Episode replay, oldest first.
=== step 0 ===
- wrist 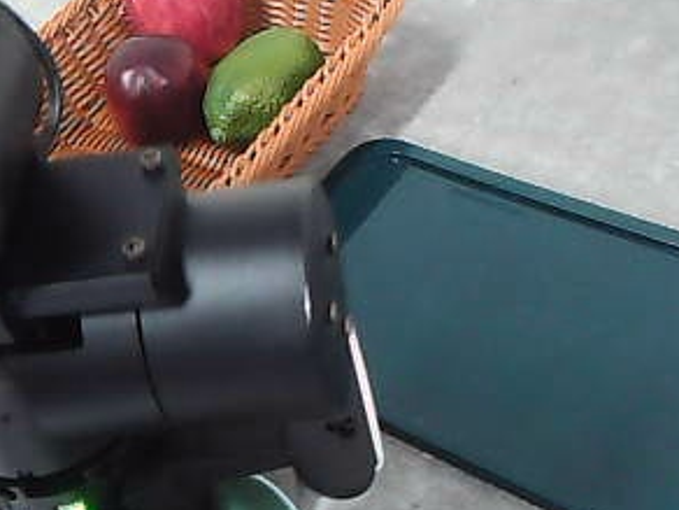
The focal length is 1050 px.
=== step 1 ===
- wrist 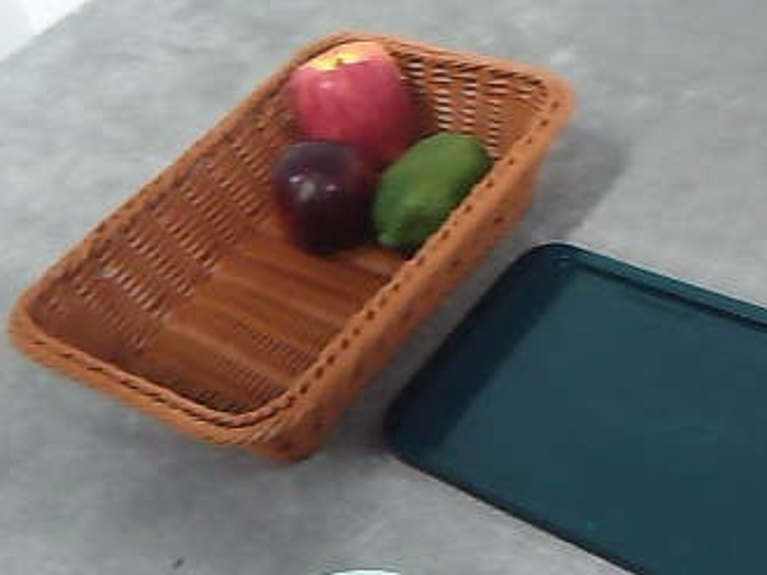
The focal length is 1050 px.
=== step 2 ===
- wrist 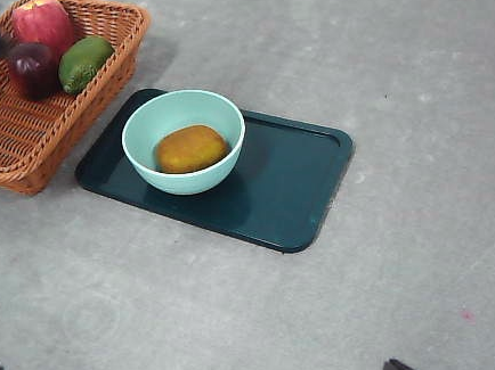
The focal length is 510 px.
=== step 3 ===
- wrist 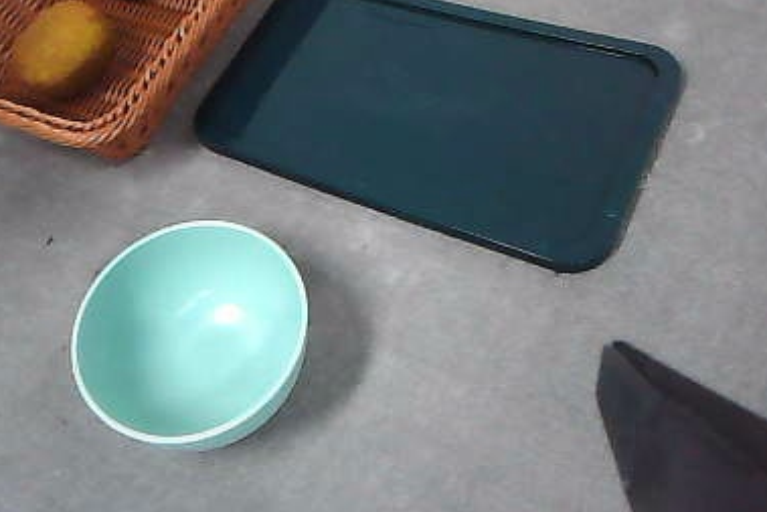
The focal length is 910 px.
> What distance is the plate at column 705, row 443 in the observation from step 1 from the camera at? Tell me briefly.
I'd estimate 492 millimeters.
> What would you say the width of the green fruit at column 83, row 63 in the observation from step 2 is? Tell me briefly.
Something like 44 millimeters.
